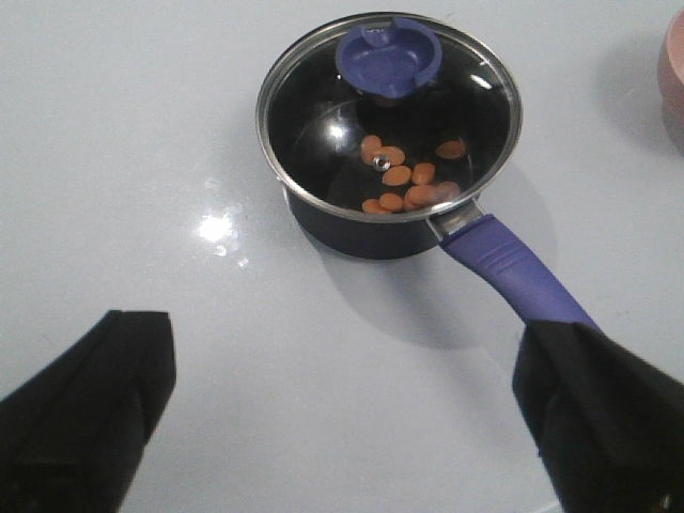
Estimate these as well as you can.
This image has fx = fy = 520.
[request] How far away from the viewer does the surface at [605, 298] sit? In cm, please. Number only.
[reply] 37.6
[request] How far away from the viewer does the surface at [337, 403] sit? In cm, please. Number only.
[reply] 35.7
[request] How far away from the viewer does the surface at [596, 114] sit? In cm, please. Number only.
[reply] 44.0
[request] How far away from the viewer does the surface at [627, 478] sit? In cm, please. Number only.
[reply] 6.9
